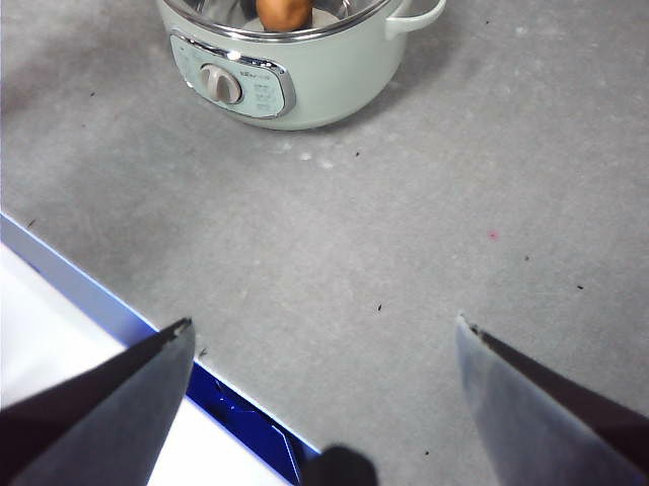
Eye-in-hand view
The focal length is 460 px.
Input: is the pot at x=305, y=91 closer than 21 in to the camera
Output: yes
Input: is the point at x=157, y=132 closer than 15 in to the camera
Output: no
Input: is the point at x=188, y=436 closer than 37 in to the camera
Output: yes
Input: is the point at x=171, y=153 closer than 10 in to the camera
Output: no
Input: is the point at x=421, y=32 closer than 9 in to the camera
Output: no
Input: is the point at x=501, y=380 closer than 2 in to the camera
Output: no
